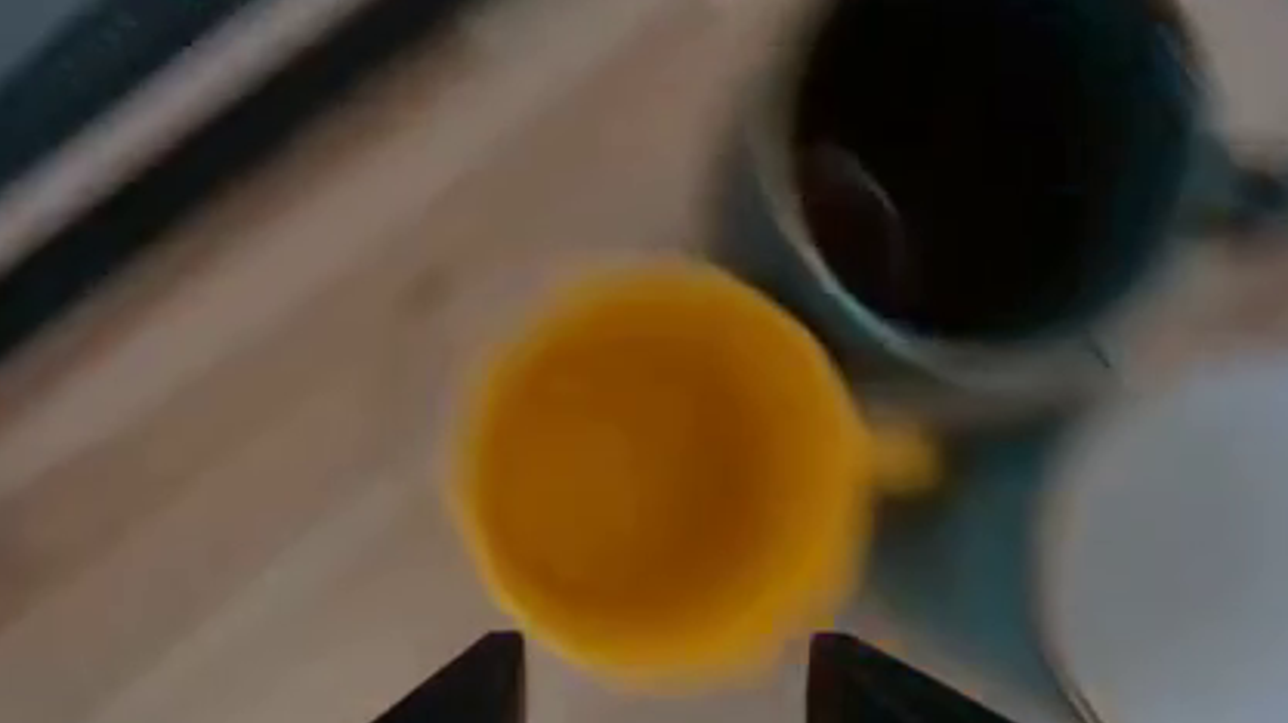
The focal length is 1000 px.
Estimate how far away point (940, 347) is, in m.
0.198
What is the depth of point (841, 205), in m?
0.285
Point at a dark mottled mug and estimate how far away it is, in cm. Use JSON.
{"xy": [980, 159], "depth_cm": 25.7}
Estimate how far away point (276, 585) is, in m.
0.336
